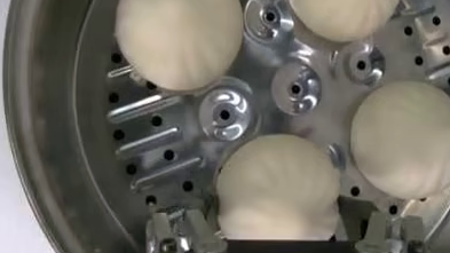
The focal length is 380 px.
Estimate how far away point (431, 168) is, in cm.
22.8
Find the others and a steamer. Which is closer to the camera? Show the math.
Others: pixel (179, 23), depth ≈ 20.2 cm
Steamer: pixel (40, 41), depth ≈ 17.5 cm
Compare the depths: 17.5 < 20.2
Closer to the camera: steamer
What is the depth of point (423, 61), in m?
0.272
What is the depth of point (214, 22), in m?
0.209
